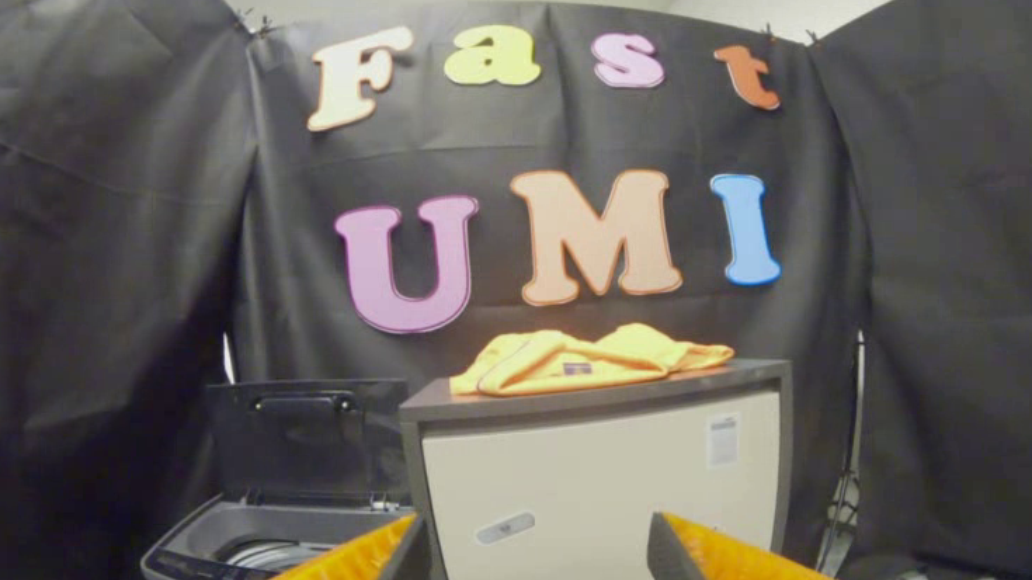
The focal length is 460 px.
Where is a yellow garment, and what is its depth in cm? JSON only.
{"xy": [531, 361], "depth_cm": 41.8}
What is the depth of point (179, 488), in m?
0.56
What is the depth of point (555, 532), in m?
0.38
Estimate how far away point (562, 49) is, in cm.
91.3
